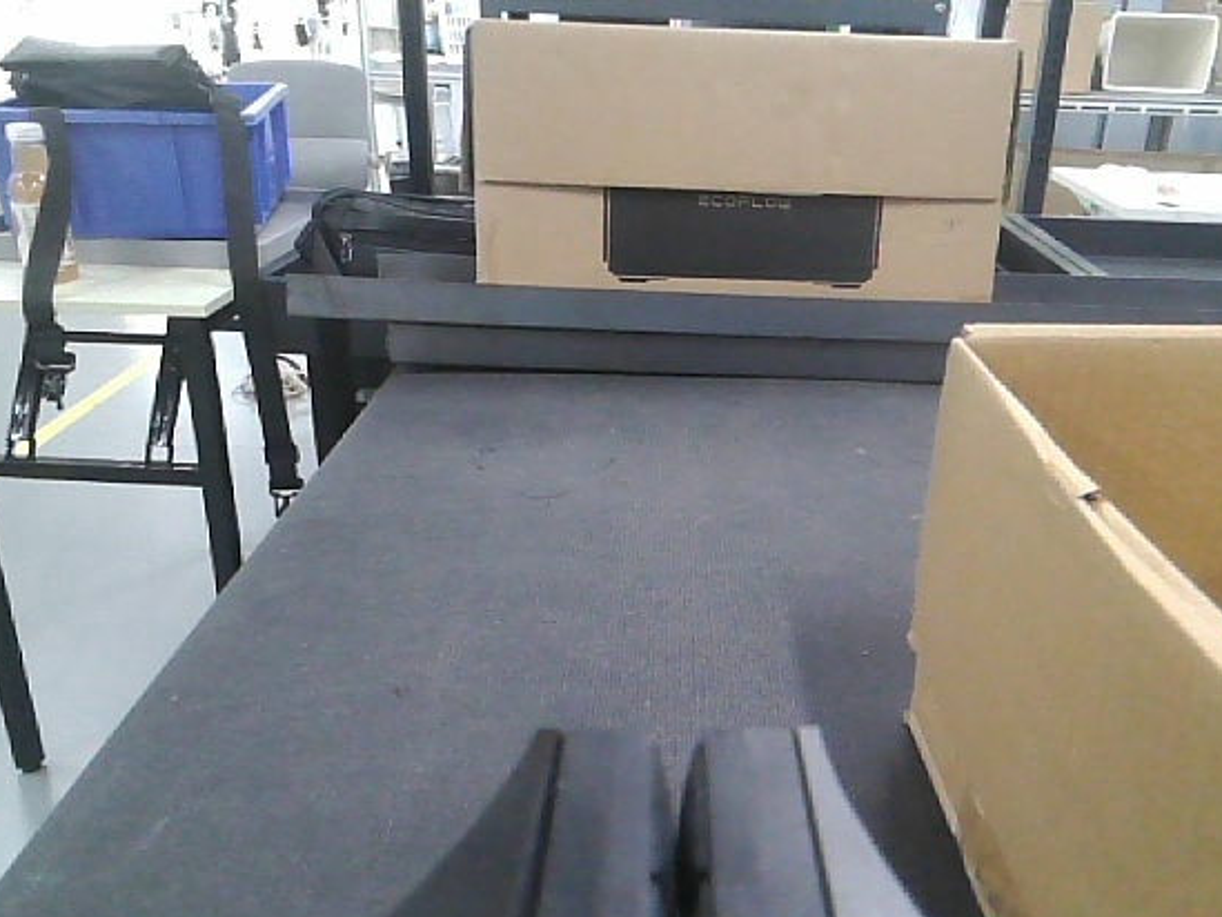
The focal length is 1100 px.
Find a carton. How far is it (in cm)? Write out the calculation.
Location: (653, 156)
Edge pixels: (473, 151), (1006, 171)
Span in pixels = sqrt((1006 - 473)^2 + (171 - 151)^2) = 533 px
Physical span: about 45.2 cm
Distance from the camera = focal length * physical span / span in pixels = 1100 * 45.2 / 533 = 93.3 cm
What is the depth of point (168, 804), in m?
0.479
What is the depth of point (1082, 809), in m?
0.323
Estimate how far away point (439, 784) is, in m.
0.493
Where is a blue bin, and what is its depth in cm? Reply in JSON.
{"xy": [143, 165], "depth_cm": 134.8}
